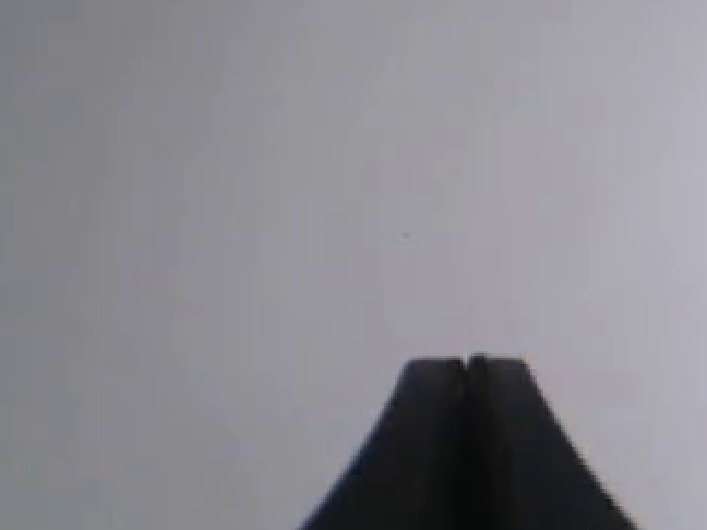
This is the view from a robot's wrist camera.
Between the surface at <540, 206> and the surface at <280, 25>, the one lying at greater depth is the surface at <540, 206>.
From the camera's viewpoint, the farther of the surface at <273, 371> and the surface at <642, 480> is the surface at <642, 480>.
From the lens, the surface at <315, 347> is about 772 mm away.
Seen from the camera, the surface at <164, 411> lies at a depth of 737 mm.
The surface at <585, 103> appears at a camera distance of 801 mm.
